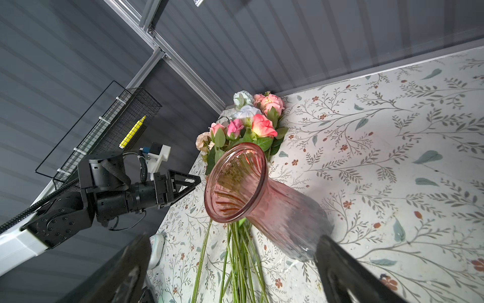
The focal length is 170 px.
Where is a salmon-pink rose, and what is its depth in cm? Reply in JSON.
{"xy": [263, 128], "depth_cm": 44.8}
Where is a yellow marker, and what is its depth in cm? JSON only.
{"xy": [138, 124], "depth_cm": 56.2}
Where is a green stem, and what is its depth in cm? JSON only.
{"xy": [204, 247], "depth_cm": 45.9}
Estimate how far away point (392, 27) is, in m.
0.352
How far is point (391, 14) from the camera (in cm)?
33.7
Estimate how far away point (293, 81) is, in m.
0.587
